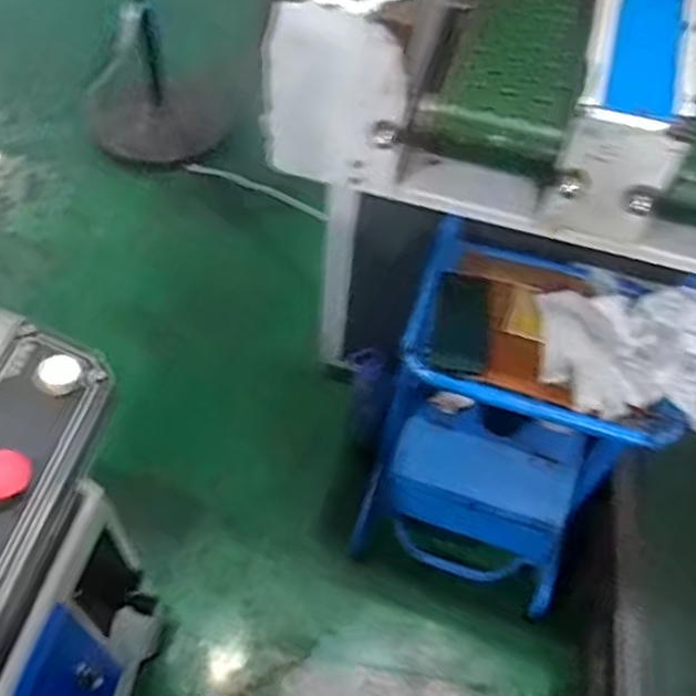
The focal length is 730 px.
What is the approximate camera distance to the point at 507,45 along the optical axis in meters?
0.812

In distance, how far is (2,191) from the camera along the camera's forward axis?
187.5 centimetres

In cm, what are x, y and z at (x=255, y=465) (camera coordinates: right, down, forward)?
(-19.7, 24.9, 151.8)

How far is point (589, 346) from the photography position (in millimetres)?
982

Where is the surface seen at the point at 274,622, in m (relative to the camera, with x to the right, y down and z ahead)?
(-0.139, 0.523, 1.358)

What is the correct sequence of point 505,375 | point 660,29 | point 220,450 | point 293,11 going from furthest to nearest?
1. point 220,450
2. point 505,375
3. point 660,29
4. point 293,11

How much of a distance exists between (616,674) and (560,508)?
0.964 feet

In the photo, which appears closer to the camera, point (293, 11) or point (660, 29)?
point (293, 11)

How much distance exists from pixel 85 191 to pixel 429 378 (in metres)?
1.338

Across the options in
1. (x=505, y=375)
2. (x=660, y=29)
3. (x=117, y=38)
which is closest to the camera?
(x=660, y=29)

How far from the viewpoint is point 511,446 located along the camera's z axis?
4.343 feet

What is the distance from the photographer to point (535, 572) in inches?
53.35

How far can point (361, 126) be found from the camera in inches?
29.80

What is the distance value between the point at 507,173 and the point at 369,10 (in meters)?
0.222

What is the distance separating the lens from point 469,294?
3.516ft

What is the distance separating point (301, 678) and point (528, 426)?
0.620 meters

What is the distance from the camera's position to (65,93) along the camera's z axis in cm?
205.3

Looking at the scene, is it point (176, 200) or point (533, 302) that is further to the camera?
point (176, 200)

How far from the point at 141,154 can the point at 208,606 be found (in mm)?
1245

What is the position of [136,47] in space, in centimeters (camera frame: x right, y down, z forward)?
(-56.8, -80.4, 195.2)

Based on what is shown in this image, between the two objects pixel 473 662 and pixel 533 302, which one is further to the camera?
pixel 473 662

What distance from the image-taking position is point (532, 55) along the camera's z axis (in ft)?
2.649

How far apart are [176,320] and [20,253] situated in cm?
45.5
